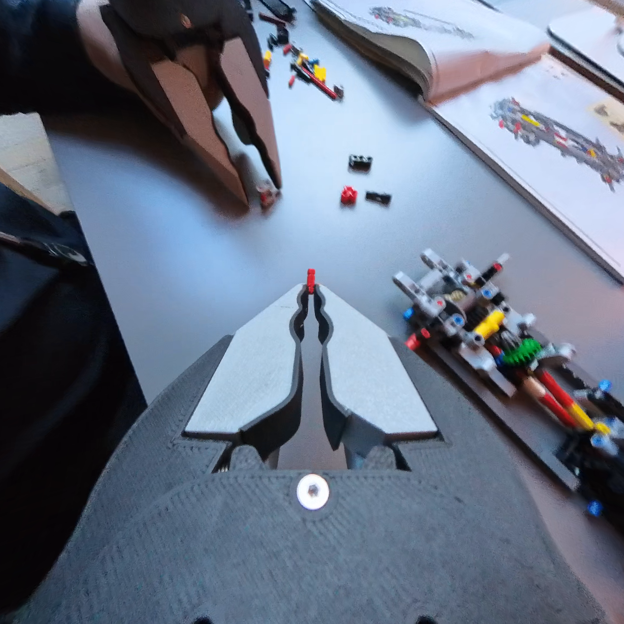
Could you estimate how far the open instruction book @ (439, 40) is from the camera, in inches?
It's 11.2in away.
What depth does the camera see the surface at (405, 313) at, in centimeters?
Somewhere near 18.7cm.
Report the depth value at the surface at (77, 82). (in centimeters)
Approximately 24.2cm.
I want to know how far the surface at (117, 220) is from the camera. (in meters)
Close to 0.226m.
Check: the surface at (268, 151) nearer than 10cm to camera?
no
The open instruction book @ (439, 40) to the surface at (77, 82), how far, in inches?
Looks like 14.4in.
